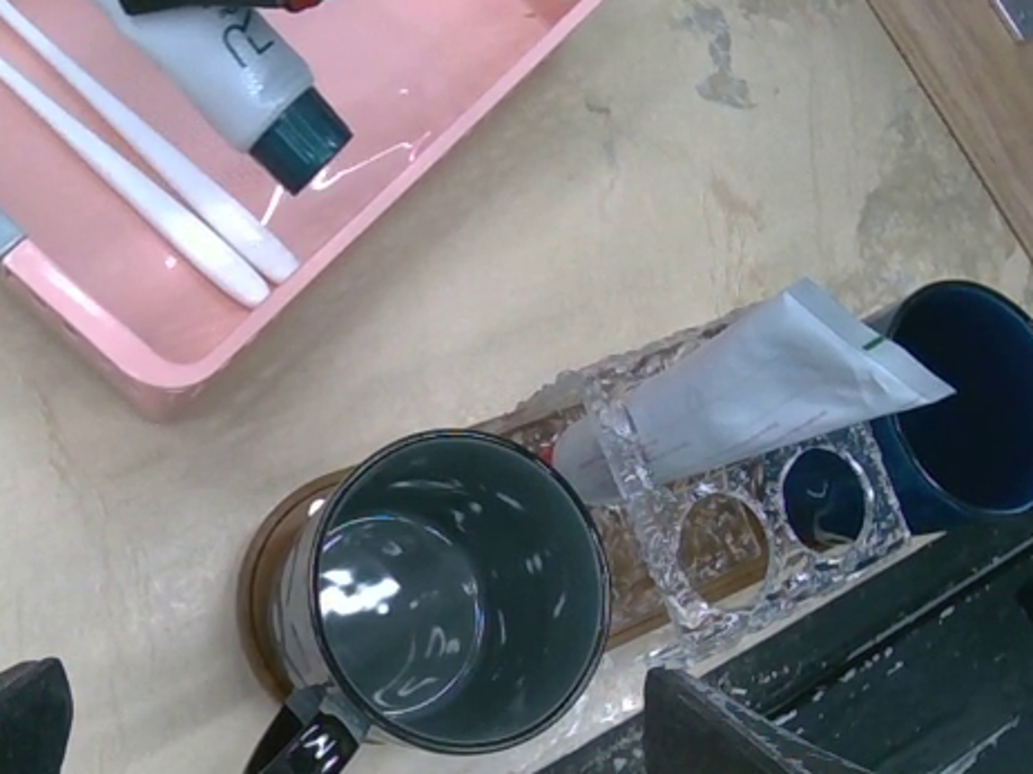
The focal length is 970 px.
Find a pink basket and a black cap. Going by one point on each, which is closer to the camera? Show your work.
Pink basket: pixel (418, 50), depth ≈ 42.3 cm
Black cap: pixel (306, 134), depth ≈ 27.4 cm
Compare the depths: 27.4 < 42.3
Answer: black cap
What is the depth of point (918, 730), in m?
0.443
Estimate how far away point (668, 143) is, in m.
0.461
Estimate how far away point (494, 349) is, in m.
0.414
